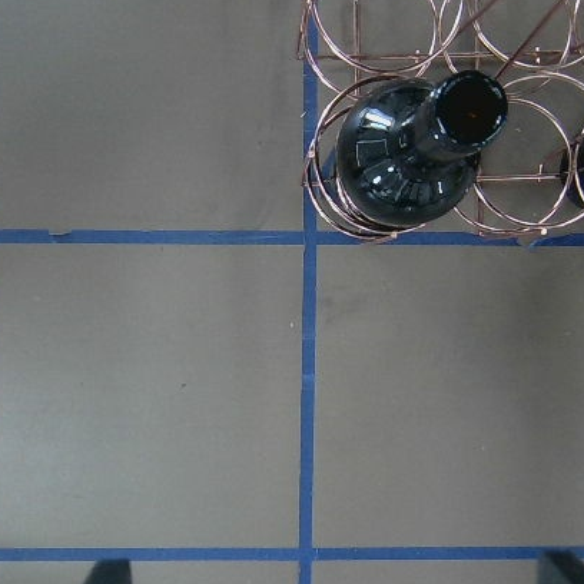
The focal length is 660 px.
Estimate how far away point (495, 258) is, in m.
0.489
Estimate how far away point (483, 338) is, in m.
0.493
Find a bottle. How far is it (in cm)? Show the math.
Pixel: (387, 125)
Edge pixels: (353, 106), (475, 172)
Size in the image = sqrt((475 - 353)^2 + (172 - 106)^2) = 139 px
Actual size ≈ 6.7 cm
Distance from the camera = focal length * actual size / size in the image = 660 * 6.7 / 139 = 31.8 cm
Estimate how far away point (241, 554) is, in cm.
50.2
